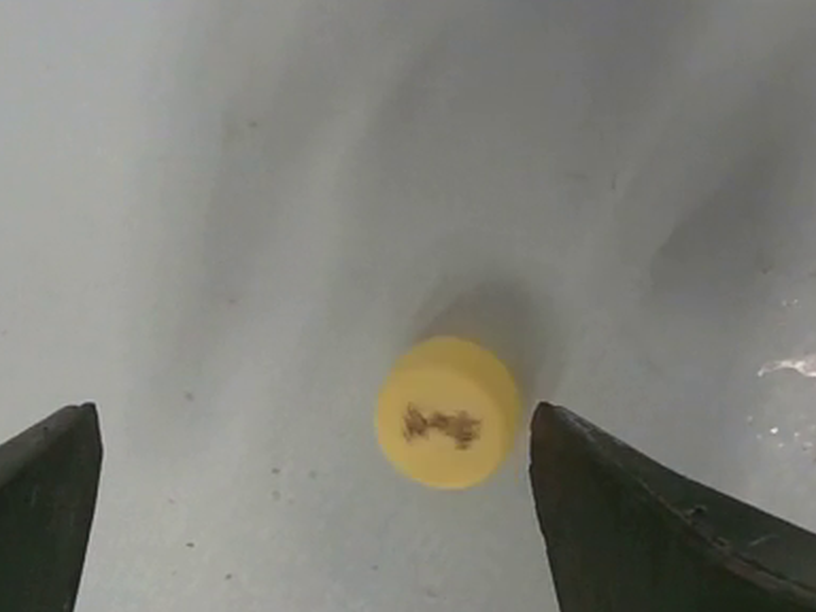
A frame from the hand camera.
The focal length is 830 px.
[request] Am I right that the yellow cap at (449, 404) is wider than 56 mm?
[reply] no
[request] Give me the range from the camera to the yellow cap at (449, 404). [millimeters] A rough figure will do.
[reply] 172 mm
